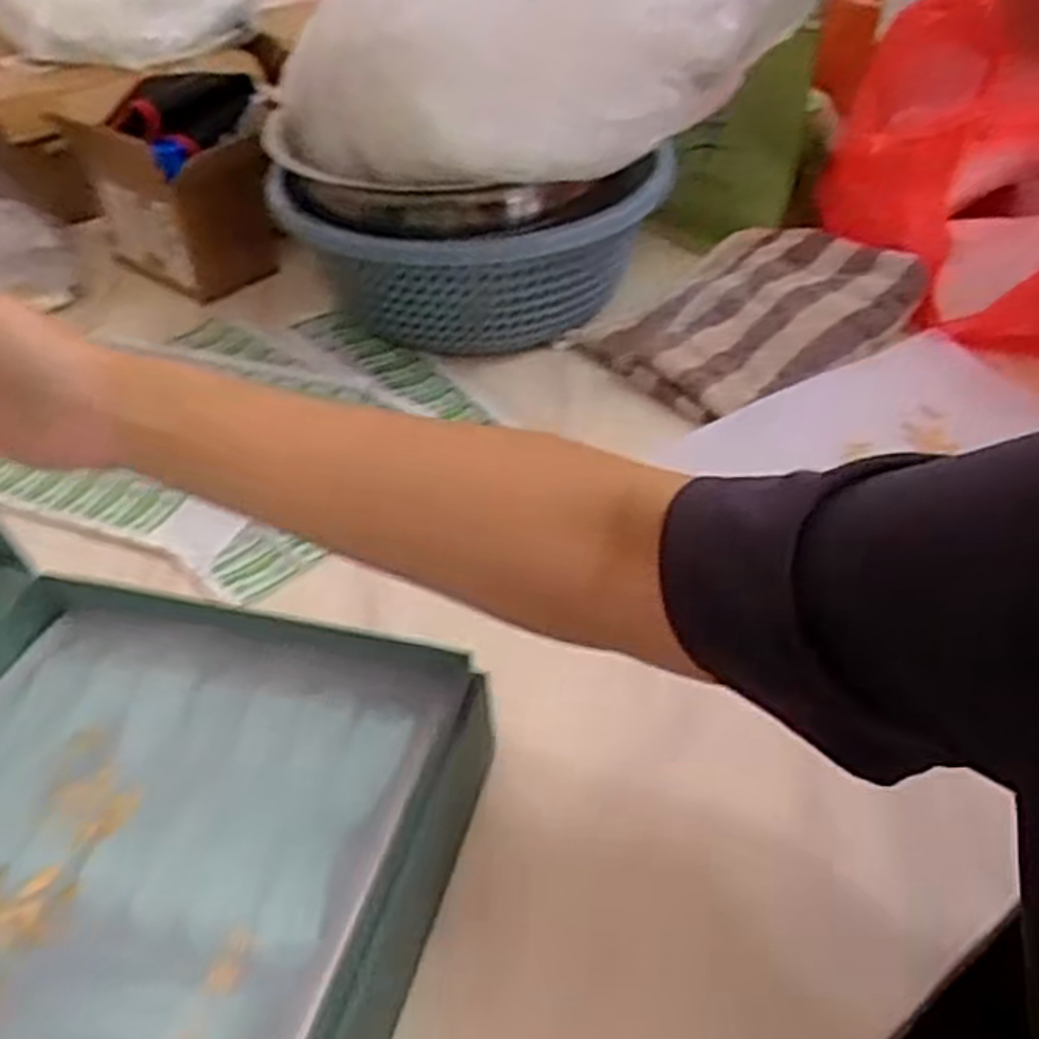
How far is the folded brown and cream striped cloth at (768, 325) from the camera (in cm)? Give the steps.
Edges: (615, 376), (906, 253)
Actual span ~ 24.4 cm
Apparent span = sqrt((906 - 615)**2 + (376 - 253)**2) = 316 px
Focal length ~ 1040 px
Depth = focal length * actual span / apparent span = 1040 * 24.4 / 316 = 80.3 cm
